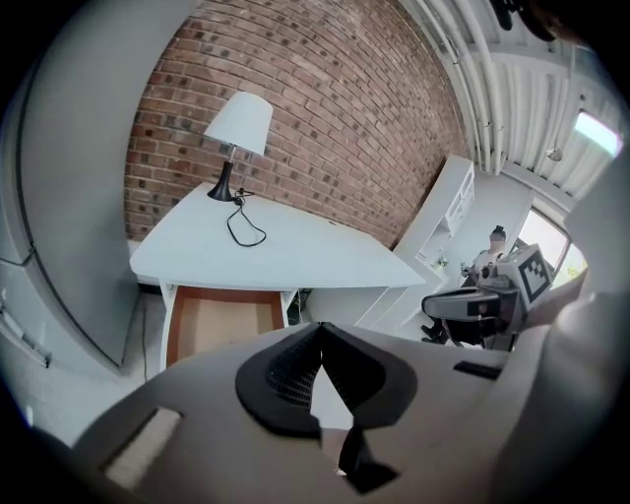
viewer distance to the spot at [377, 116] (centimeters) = 70.3
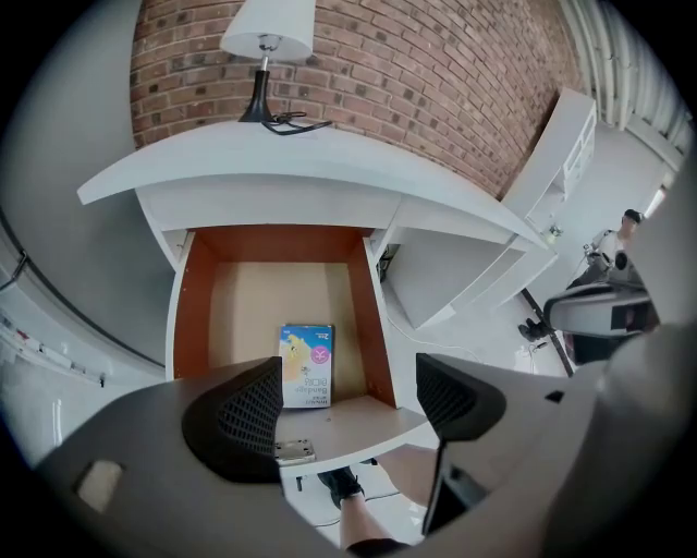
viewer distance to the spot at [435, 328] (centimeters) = 94.2
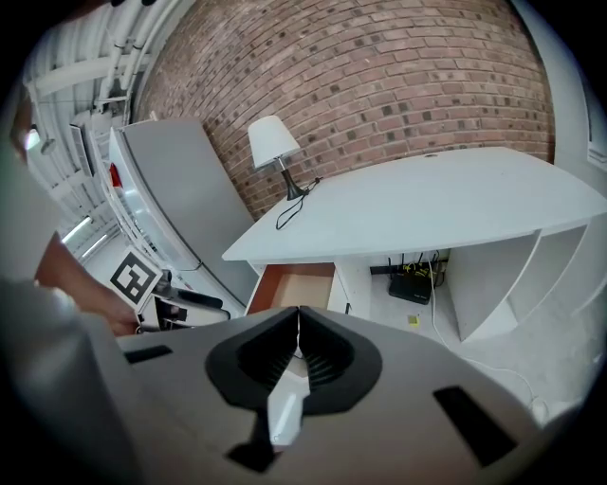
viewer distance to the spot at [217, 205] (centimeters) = 79.4
